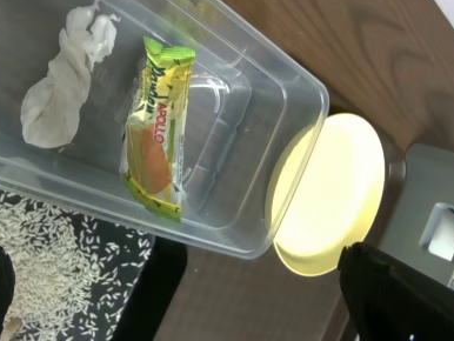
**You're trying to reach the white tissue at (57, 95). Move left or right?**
Left

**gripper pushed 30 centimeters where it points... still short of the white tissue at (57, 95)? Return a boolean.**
False

